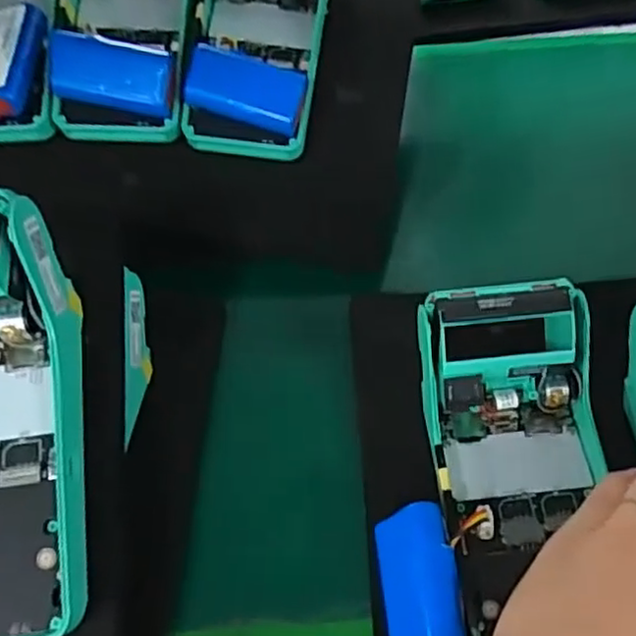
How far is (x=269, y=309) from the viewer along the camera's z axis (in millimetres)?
411

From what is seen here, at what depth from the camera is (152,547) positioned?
0.296m

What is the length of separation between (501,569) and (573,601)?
0.153 ft

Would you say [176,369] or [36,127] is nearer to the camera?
[176,369]

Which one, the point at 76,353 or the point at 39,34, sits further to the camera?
the point at 39,34

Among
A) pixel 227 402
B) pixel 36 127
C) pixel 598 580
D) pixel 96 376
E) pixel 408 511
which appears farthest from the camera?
pixel 36 127

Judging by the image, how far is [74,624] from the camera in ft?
0.815

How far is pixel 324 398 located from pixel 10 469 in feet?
0.535

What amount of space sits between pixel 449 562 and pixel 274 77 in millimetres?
285

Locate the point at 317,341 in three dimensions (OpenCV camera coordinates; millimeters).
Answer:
(1, 16, 400)

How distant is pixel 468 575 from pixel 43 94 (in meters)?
0.358

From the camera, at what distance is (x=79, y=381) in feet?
0.960

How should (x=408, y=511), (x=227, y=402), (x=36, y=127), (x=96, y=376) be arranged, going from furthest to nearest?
(x=36, y=127) → (x=227, y=402) → (x=96, y=376) → (x=408, y=511)

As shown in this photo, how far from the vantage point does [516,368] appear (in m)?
0.297

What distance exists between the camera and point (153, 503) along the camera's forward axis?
1.007ft

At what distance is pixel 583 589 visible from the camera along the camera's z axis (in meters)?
0.228

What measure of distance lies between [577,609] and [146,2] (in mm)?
434

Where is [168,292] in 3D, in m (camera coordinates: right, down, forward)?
(-0.086, -0.012, 0.401)

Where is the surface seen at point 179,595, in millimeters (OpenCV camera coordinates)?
(-63, 128, 299)

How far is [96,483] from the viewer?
0.286m

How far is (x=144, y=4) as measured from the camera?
1.509 ft

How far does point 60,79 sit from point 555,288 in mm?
304

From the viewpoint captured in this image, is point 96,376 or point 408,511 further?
point 96,376
